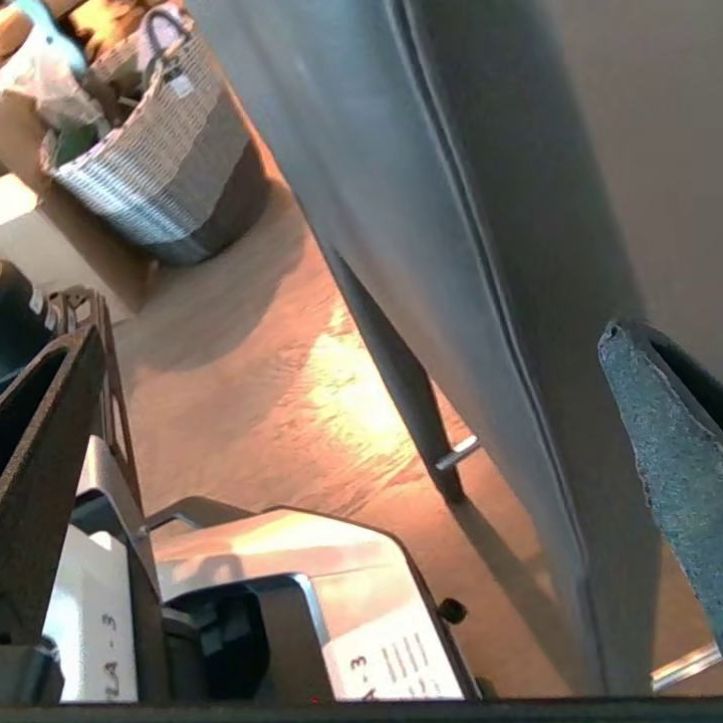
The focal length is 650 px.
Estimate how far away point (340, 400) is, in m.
1.02
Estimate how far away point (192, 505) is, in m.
0.76
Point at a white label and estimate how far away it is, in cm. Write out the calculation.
Pixel: (385, 659)
Edges: (334, 691), (443, 648)
Size in the image = √((443 − 334)² + (691 − 648)²) = 117 px
Real size ≈ 9.7 cm
Depth = focal length × real size / size in the image = 650 × 9.7 / 117 = 53.9 cm
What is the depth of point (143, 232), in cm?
124.3
